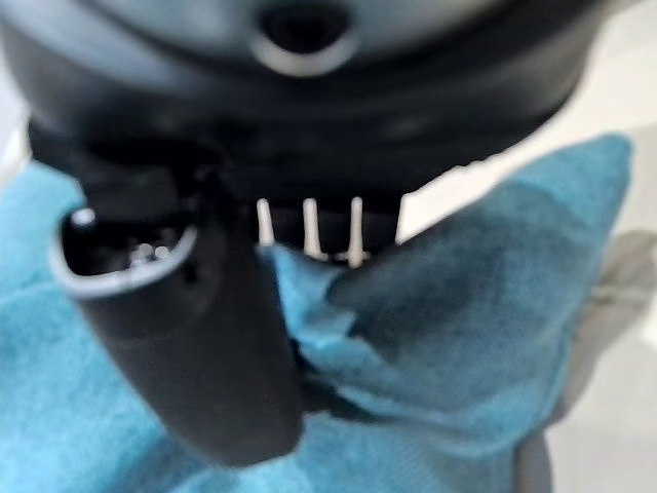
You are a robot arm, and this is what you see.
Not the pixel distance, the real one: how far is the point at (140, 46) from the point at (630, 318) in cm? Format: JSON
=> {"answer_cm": 17.4}
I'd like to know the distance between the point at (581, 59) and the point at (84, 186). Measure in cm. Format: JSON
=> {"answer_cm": 8.0}
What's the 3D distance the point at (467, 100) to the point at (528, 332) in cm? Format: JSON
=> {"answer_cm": 8.2}
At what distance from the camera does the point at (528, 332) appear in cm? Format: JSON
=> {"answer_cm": 9.7}
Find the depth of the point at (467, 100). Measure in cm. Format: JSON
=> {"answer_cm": 4.6}
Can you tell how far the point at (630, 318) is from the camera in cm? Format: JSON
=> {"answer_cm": 12.2}
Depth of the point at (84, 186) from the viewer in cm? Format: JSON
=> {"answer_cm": 5.0}
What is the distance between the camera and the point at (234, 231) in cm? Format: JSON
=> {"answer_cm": 6.4}
